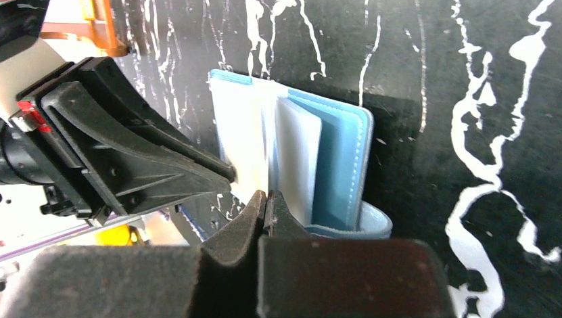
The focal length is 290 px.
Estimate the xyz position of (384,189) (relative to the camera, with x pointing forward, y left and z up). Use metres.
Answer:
(0.132, -0.047, -0.014)

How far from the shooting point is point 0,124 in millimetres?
190

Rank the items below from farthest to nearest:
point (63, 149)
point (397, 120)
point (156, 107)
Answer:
point (156, 107), point (63, 149), point (397, 120)

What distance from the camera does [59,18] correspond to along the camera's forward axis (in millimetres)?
510

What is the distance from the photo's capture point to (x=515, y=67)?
0.278 ft

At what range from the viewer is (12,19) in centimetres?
14.9

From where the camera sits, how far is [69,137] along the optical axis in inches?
6.71

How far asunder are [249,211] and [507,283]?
3.71 inches

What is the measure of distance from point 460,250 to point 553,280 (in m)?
0.027

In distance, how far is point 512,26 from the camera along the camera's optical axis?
8.3cm

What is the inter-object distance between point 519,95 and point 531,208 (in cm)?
3.5

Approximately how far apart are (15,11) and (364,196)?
0.644 ft

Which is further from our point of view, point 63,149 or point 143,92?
point 143,92

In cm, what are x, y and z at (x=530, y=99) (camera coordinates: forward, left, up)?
(8.3, -7.2, 1.7)

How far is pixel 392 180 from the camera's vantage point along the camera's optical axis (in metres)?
0.127

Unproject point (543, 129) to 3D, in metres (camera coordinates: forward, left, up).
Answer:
(0.083, -0.075, 0.008)

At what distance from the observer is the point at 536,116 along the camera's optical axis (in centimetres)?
8.3

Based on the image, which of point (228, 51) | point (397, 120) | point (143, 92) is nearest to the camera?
point (397, 120)

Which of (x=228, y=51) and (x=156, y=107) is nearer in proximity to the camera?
(x=228, y=51)

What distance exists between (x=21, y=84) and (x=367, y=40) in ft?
0.633

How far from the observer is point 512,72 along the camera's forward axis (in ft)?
0.280

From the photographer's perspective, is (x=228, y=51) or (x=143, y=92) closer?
(x=228, y=51)

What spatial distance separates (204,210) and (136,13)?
260mm
